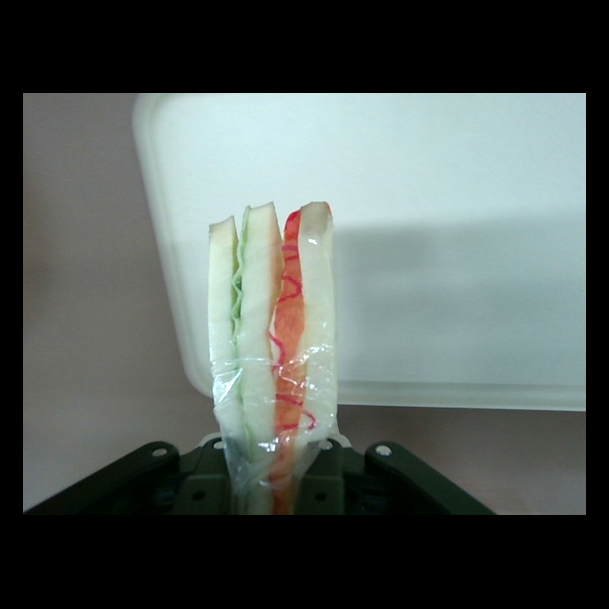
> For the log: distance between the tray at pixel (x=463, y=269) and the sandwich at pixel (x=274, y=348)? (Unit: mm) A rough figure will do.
210 millimeters
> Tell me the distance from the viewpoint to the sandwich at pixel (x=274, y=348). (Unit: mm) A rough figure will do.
106 millimeters
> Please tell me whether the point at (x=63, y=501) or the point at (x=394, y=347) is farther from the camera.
The point at (x=394, y=347)
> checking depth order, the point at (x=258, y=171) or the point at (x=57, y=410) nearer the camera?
The point at (x=258, y=171)
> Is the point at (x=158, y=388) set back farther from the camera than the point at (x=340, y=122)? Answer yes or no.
Yes
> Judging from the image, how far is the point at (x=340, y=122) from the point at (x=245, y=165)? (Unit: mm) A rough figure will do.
76 millimeters
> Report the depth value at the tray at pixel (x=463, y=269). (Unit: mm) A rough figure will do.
264 millimeters
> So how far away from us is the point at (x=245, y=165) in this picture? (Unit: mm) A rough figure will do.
258 millimeters
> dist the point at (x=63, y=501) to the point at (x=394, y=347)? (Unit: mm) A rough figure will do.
249 millimeters
